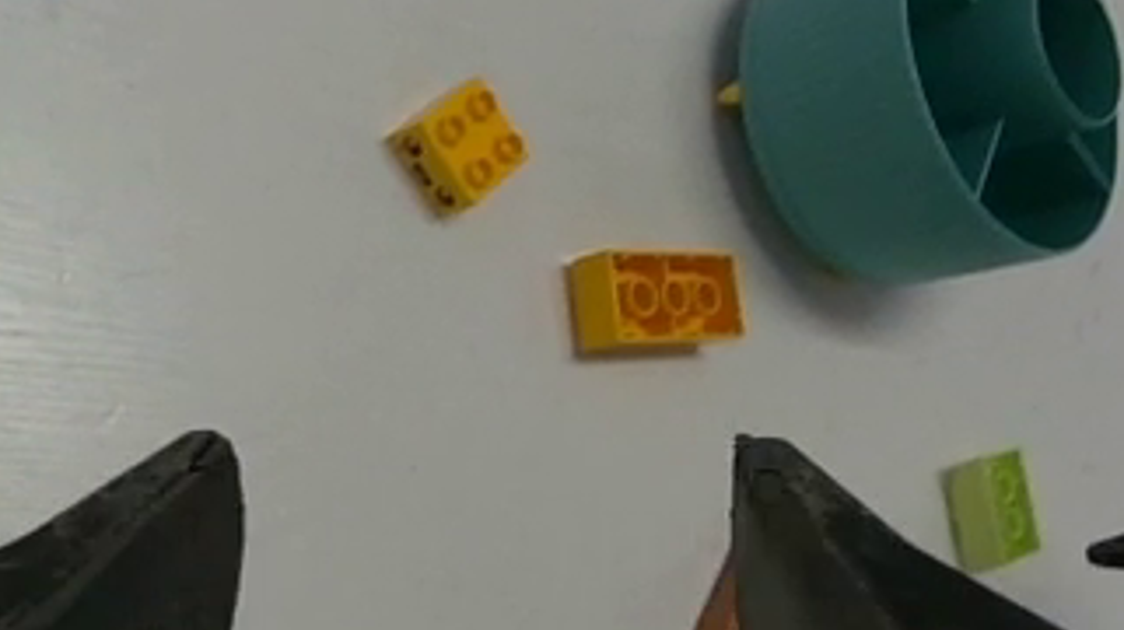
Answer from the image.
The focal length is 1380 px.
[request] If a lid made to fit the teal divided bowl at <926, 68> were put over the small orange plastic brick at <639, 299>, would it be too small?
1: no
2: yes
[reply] 1
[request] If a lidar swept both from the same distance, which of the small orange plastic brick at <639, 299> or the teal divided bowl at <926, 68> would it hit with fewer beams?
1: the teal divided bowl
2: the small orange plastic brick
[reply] 2
